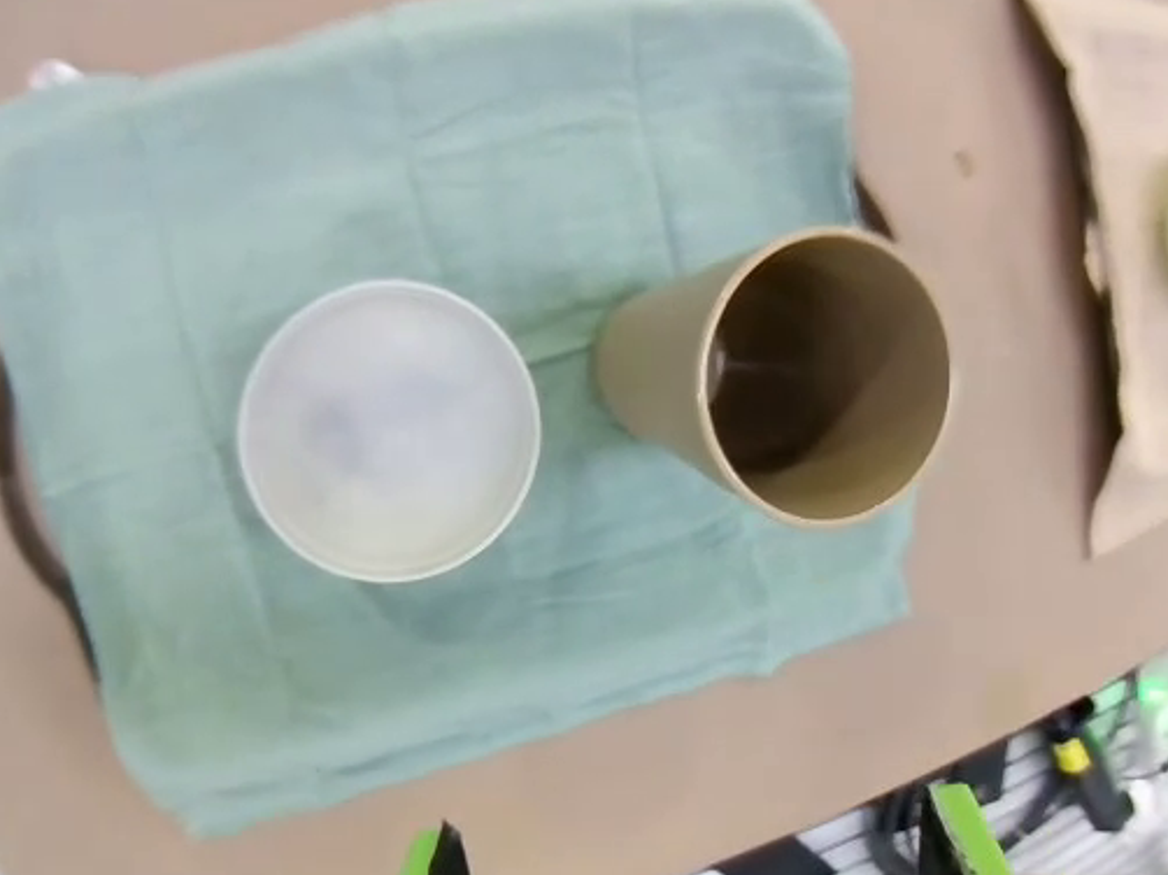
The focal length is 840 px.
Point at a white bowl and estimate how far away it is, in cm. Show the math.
Location: (389, 429)
Endpoints: (282, 540), (497, 324)
Size in the image = √((497 − 282)² + (540 − 324)²) = 305 px
True size ≈ 12.8 cm
Distance = focal length × true size ÷ size in the image = 840 × 12.8 ÷ 305 = 35.3 cm
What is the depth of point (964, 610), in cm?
53.5
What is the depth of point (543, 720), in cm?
42.6
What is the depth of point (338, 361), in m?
0.33
